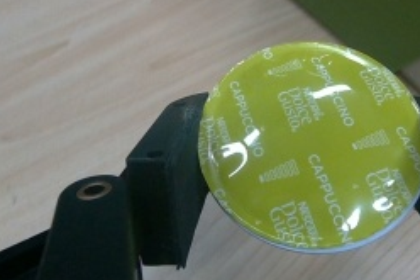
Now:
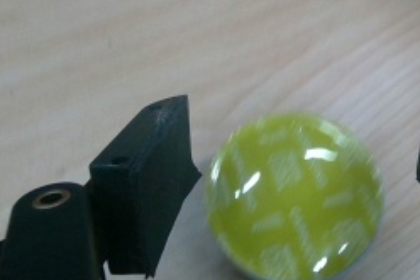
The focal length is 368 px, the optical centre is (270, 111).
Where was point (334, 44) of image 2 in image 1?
hidden
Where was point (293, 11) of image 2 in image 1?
hidden
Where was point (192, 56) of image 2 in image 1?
hidden
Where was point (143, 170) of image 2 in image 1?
on the gripper
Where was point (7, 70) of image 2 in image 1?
out of view
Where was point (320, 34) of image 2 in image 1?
hidden
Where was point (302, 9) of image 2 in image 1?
hidden
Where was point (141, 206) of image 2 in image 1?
on the gripper
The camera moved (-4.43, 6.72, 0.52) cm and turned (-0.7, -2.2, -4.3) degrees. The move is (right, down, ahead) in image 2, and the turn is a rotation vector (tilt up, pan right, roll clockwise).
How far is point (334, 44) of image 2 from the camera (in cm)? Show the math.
In image 1: hidden, so can't triangulate
Depth by eye ≈ 18.7 cm
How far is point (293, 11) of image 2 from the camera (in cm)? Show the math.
In image 1: hidden, so can't triangulate
Depth by eye ≈ 19.9 cm
